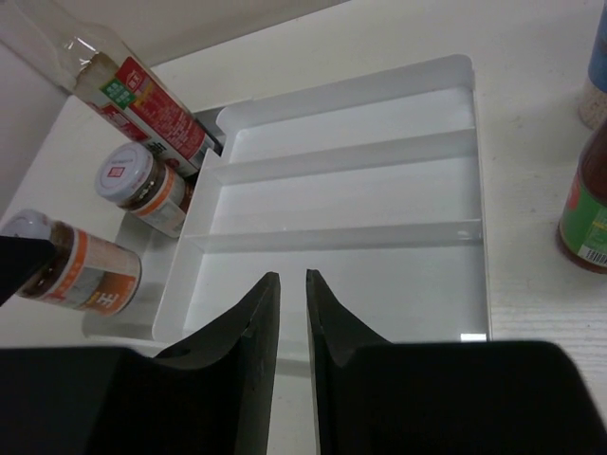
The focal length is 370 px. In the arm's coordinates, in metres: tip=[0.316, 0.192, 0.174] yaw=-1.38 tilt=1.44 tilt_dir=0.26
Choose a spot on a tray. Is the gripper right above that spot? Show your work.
Tray: pixel (346, 179)
Going straight down, the gripper lands at: (389, 358)
Error right in the image ≈ -0.018 m
Error up in the image ≈ 0.163 m
Image right, in the arm's axes = (cos(yaw), sin(yaw)) = (cos(-1.38), sin(-1.38)) = (0.190, -0.982)
Image up, in the arm's axes = (-sin(yaw), cos(yaw)) = (0.982, 0.190)
Move = error right × image right + error up × image up = -0.018 × (0.190, -0.982) + 0.163 × (0.982, 0.190) = (0.157, 0.049) m
Target = tip + move = (0.316, 0.192) + (0.157, 0.049) = (0.473, 0.241) m
Distance to move = √(0.157² + 0.049²) = 0.164 m
Lined up (within 0.02 m)? 0.164 ≥ 0.02, so no
